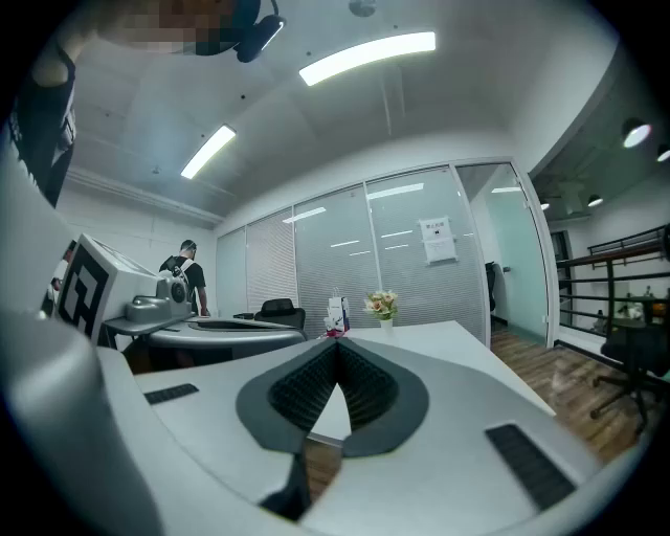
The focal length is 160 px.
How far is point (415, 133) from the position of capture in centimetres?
169.4

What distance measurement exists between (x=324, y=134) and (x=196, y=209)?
284.6 centimetres

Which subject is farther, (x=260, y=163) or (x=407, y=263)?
(x=260, y=163)

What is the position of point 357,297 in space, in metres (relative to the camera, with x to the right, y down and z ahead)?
(0.227, 0.393, 1.775)

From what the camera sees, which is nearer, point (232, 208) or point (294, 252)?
point (294, 252)

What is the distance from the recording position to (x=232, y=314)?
8.690 ft

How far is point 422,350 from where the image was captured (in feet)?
2.191

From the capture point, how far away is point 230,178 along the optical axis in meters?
2.751

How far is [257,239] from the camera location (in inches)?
100.21

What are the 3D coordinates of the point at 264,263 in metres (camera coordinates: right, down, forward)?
(-1.184, -0.005, 2.410)

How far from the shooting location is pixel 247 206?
108.83 inches

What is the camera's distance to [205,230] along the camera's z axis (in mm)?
3025

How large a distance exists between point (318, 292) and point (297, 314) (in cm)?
48.3

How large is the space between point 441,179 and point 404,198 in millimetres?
519

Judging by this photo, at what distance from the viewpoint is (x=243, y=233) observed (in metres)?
2.729

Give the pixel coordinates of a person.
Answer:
(190, 274)

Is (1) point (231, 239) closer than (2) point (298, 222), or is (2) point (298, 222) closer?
(2) point (298, 222)

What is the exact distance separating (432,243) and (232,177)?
12.538ft
